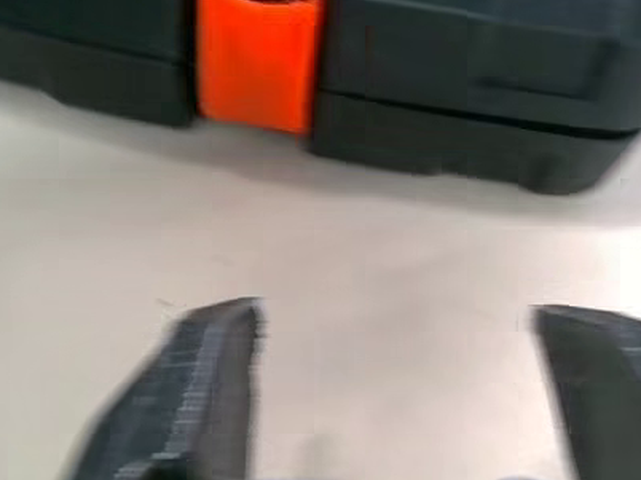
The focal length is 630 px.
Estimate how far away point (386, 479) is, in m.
0.126
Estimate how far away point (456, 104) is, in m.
0.167
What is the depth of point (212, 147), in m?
0.181
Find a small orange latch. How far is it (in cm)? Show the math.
Location: (257, 50)
Opposite edges: (196, 45), (316, 58)
Span in pixels = sqrt((316 - 196)^2 + (58 - 45)^2) = 121 px
Actual span: about 3.1 cm
Distance from the camera = focal length * actual span / span in pixels = 630 * 3.1 / 121 = 16.1 cm
